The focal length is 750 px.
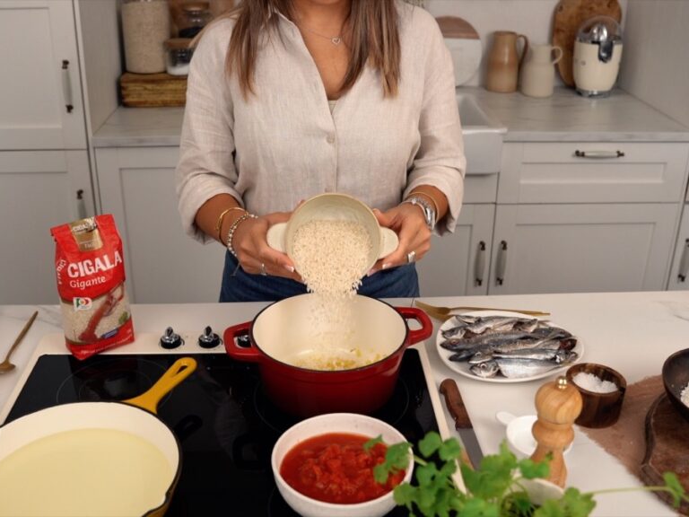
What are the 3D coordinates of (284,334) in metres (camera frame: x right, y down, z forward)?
(-0.09, 0.12, 1.17)

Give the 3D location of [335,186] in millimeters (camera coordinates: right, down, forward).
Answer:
(-18, -139, 1440)

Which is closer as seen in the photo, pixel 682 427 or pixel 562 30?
pixel 682 427

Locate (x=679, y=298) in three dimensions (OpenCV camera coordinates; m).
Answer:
(0.64, 0.08, 1.43)

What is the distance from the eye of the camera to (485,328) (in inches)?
47.8

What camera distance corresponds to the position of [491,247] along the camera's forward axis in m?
2.49

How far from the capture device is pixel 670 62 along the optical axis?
2.51 m

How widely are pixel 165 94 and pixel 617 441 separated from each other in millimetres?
1962

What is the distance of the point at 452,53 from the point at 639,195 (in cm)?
84

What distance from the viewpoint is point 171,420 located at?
103 centimetres

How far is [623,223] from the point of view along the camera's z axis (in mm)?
2499

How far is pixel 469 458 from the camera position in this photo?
3.14ft

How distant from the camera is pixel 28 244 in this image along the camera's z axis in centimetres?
239

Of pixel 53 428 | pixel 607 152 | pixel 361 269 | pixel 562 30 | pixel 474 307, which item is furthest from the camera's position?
pixel 562 30

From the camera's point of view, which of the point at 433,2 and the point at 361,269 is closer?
the point at 361,269

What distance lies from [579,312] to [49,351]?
914 mm

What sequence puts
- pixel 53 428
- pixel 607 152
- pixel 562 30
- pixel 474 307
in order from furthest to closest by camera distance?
pixel 562 30 > pixel 607 152 > pixel 474 307 > pixel 53 428

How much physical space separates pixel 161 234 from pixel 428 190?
4.09 ft

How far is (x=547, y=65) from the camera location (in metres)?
2.69

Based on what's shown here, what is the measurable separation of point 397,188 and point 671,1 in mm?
1594

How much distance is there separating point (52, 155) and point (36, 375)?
1.31 m

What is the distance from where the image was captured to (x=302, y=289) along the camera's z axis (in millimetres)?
1455
